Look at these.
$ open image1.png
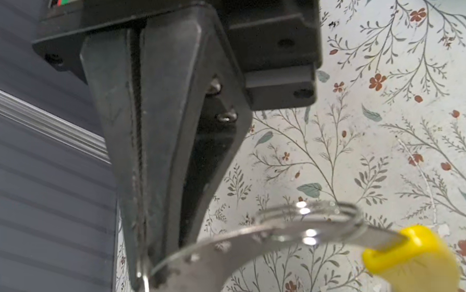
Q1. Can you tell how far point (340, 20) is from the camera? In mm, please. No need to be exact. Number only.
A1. 518

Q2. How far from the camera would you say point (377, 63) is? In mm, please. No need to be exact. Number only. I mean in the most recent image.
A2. 453

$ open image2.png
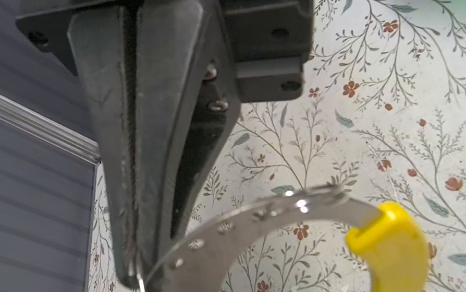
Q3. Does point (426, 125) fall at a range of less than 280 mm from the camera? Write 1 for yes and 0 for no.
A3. 0

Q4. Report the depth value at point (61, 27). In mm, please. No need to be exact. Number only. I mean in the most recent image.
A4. 110

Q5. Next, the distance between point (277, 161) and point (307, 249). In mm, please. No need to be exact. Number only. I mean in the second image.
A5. 111

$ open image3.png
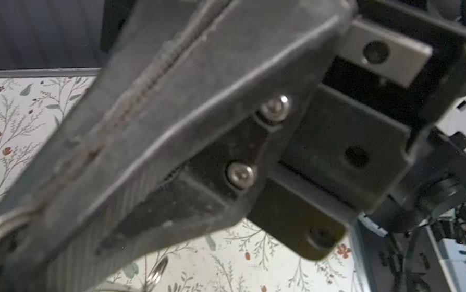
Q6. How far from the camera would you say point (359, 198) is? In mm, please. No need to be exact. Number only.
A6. 110

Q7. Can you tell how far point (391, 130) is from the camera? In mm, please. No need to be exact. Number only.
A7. 100

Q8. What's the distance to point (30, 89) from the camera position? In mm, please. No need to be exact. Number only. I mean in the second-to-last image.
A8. 719

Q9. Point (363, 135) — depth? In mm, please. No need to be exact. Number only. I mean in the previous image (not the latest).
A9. 421

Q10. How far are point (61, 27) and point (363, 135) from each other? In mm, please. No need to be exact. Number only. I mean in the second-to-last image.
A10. 365

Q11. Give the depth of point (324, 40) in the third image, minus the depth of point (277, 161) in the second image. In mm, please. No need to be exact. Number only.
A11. -409

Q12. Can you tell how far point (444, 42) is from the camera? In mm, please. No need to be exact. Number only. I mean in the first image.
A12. 408

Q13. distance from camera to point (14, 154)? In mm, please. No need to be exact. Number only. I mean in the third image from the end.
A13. 696

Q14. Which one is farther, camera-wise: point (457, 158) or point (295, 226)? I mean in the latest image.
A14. point (457, 158)

